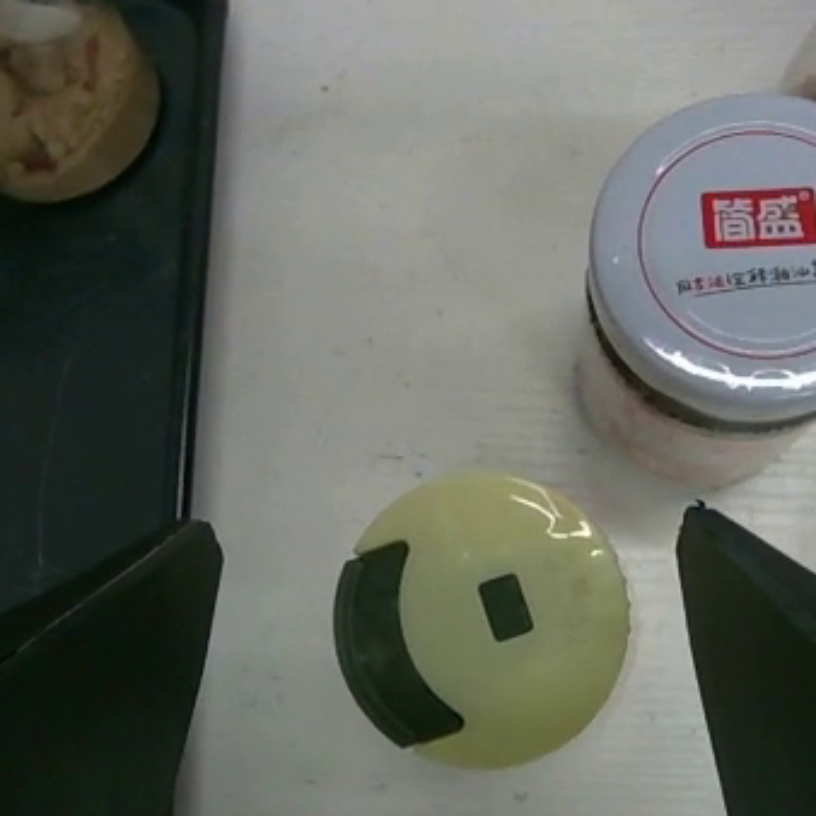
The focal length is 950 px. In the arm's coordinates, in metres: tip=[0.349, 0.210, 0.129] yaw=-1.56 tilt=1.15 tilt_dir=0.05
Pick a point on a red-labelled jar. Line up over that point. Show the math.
Red-labelled jar: at (759, 261)
Going straight down, the gripper lands at: (448, 540)
Error right in the image: about 0.056 m
Error up in the image: about 0.049 m
Image right, in the arm's axes = (cos(yaw), sin(yaw)) = (cos(-1.56), sin(-1.56)) = (0.011, -1.000)
Image up, in the arm's axes = (-sin(yaw), cos(yaw)) = (1.000, 0.011)
Move = error right * image right + error up * image up = 0.056 * (0.011, -1.000) + 0.049 * (1.000, 0.011) = (0.050, -0.055) m
New position = tip + move = (0.349, 0.210) + (0.050, -0.055) = (0.399, 0.155) m
Distance to move = sqrt(0.050^2 + (-0.055)^2) = 0.074 m
Lined up already (within 0.02 m)? 0.074 >= 0.02, so no
